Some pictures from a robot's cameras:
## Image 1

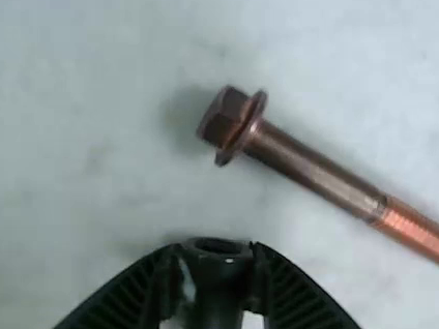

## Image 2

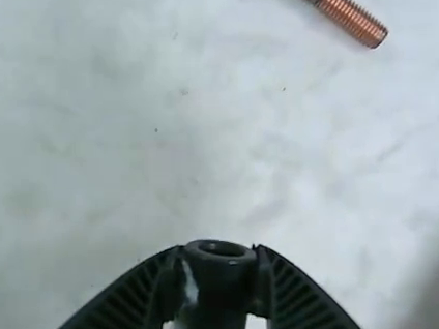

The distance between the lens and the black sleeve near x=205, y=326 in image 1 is 11.9 centimetres.
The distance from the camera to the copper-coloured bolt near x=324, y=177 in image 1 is 11.9 centimetres.
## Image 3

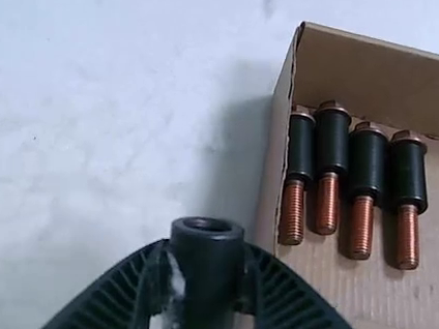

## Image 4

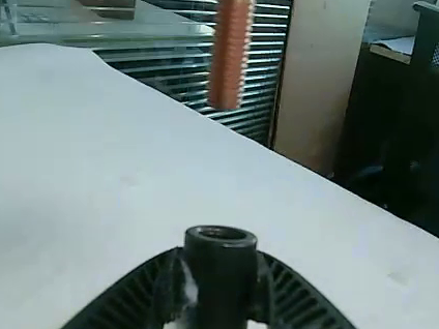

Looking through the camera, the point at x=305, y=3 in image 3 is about 34.5 centimetres away.
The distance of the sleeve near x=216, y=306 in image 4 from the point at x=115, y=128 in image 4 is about 41.4 centimetres.
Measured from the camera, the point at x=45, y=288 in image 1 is 12.9 centimetres away.
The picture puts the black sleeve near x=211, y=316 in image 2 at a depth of 11.7 centimetres.
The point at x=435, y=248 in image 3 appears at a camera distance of 22.5 centimetres.
